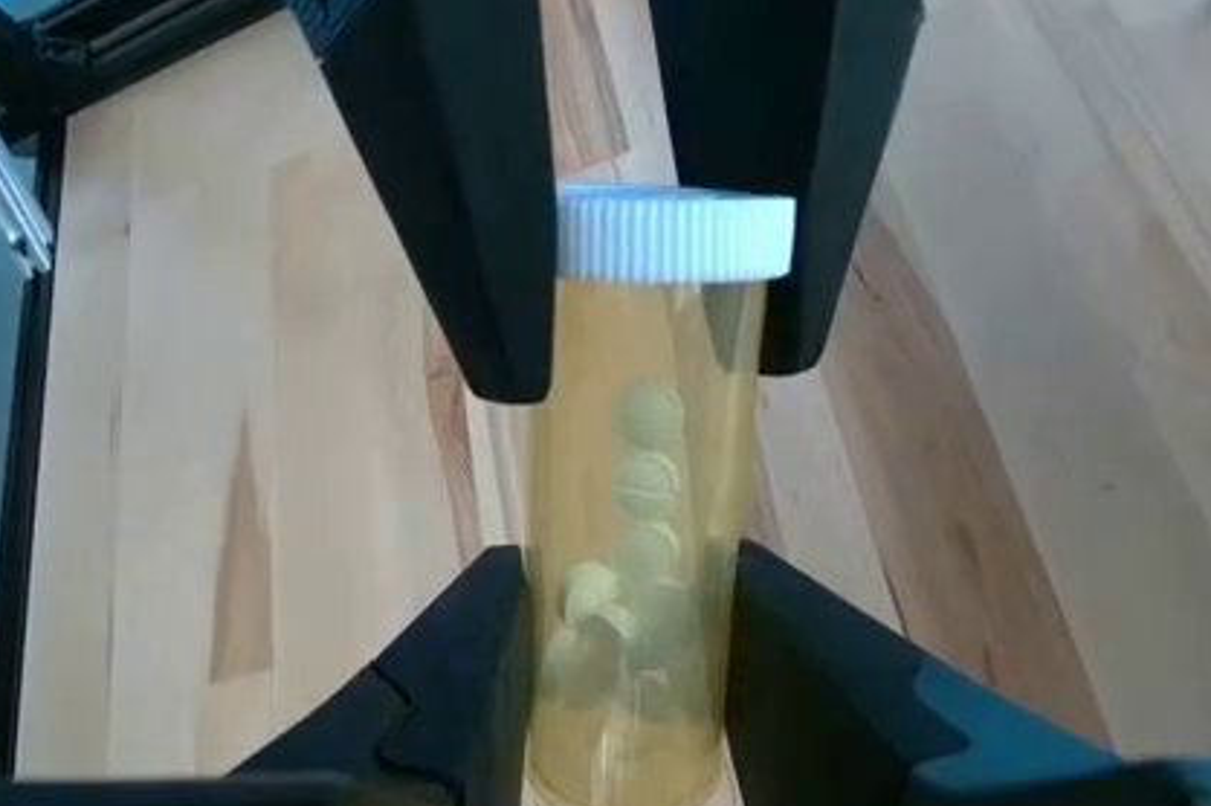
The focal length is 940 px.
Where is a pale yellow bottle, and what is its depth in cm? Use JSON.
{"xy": [670, 250], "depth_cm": 7.9}
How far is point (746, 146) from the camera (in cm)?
9.3
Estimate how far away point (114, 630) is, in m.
0.398
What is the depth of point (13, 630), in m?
0.418
